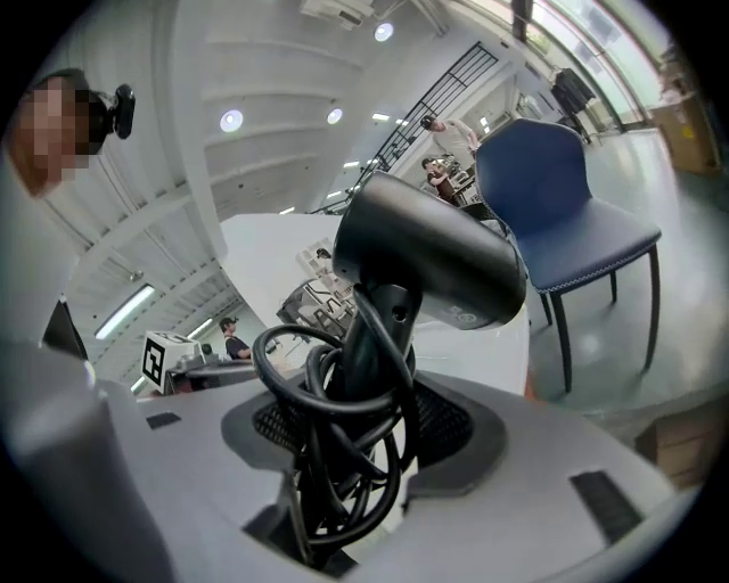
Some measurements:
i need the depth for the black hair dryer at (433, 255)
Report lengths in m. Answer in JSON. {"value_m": 0.1}
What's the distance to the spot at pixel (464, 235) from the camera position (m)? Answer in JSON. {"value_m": 0.1}
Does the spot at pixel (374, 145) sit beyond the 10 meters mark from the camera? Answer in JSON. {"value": false}
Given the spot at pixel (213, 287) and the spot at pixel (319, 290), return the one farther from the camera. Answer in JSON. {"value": "spot at pixel (213, 287)"}
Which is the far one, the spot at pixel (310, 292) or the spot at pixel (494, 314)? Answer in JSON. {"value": "spot at pixel (310, 292)"}
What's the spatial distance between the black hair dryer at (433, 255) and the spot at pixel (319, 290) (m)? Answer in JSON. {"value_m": 2.8}
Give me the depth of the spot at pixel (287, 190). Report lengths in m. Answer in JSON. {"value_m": 6.5}
